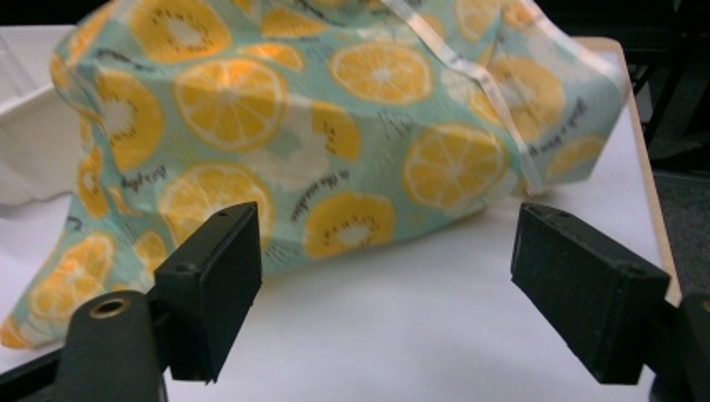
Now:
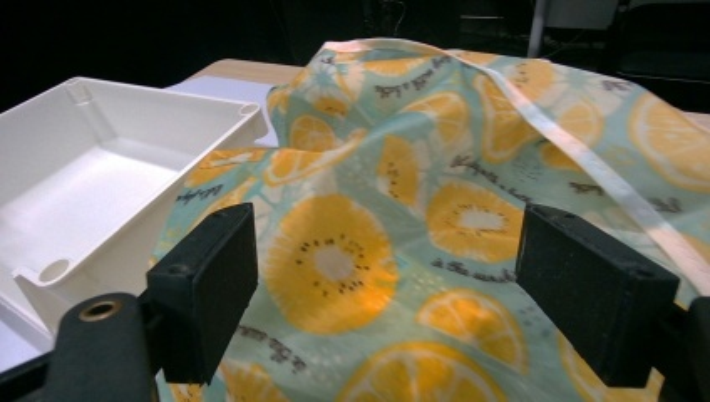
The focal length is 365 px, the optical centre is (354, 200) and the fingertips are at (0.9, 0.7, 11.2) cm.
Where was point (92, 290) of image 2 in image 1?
[14, 149]
